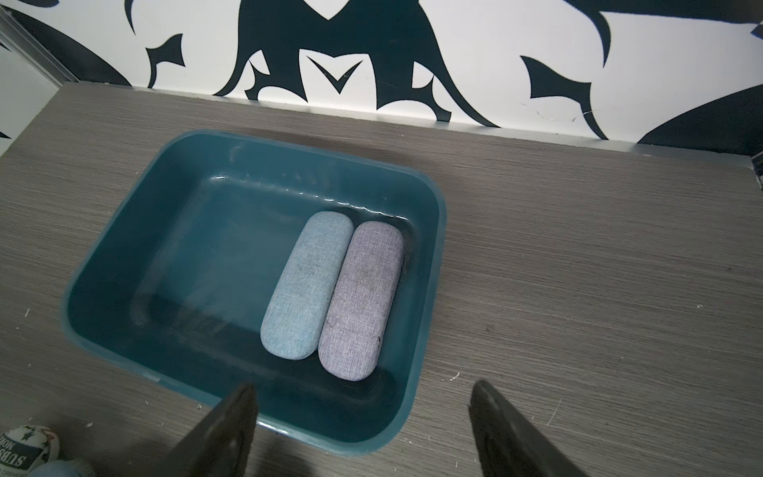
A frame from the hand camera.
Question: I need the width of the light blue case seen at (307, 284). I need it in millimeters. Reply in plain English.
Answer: Best guess: 60 mm.

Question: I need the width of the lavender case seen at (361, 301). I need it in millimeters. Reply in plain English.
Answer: Best guess: 59 mm.

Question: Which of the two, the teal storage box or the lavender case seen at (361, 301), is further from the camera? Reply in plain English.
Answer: the teal storage box

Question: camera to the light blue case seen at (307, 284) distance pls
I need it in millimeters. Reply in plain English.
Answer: 273 mm.

